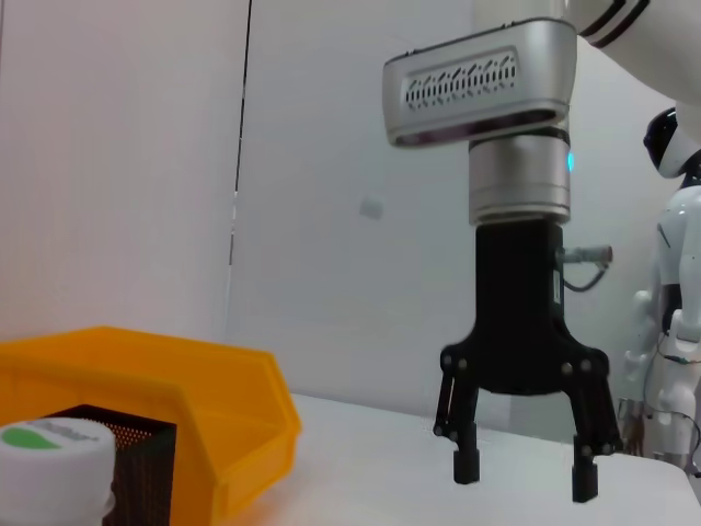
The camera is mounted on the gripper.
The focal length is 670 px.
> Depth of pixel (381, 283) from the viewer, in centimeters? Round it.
89 cm from the camera.
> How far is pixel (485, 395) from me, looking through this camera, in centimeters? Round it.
86 cm.
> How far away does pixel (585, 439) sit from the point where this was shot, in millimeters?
Somewhere near 341 mm.
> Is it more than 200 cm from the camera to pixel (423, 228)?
No.
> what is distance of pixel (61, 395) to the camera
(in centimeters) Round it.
I'd say 49 cm.
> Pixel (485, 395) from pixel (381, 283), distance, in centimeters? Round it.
20 cm
